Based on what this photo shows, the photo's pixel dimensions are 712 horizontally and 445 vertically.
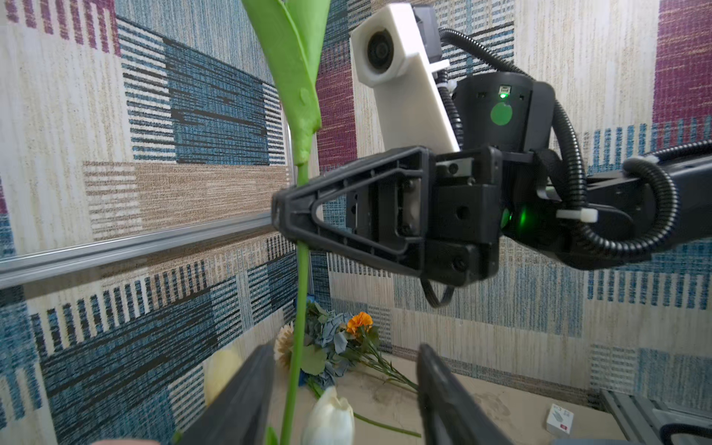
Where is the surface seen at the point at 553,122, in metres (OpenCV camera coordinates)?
(0.156, -0.063, 0.183)

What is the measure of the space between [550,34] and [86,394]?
3.221 ft

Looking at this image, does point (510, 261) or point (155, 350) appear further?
point (510, 261)

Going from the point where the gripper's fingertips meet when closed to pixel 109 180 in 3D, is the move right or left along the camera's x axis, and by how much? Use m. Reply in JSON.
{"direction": "left", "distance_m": 0.371}

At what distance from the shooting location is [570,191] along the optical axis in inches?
6.51

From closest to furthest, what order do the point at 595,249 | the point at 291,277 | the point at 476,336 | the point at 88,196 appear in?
the point at 595,249
the point at 88,196
the point at 476,336
the point at 291,277

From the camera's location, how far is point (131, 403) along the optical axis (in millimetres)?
429

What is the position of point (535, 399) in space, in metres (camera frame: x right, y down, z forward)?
(0.395, 0.351, 0.507)

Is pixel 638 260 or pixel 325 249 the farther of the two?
pixel 638 260

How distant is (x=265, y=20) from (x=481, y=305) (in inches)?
26.79

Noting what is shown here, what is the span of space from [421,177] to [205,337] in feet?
1.979

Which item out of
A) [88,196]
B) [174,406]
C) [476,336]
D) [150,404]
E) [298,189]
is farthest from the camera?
[476,336]

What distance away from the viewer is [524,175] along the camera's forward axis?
197mm

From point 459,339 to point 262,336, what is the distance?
1.716ft

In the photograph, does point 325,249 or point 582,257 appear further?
point 582,257

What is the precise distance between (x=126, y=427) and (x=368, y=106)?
0.780 metres

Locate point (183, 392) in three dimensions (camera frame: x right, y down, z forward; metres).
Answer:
(-0.320, 0.336, 0.503)

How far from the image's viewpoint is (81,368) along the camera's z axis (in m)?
0.376

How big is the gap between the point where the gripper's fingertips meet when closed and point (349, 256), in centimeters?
4.2

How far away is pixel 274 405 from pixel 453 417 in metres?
0.612

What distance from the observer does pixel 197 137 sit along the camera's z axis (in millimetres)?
524

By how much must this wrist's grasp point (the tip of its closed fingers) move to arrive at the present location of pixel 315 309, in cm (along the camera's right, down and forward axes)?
(-7.5, 19.5, 59.8)

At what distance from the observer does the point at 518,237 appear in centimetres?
20.0

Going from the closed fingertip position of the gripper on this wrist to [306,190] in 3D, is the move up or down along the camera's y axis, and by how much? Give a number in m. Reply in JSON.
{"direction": "up", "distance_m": 0.061}

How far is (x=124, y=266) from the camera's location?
0.421 m

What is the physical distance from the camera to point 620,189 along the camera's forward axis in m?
0.173

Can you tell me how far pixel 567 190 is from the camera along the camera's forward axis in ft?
0.550
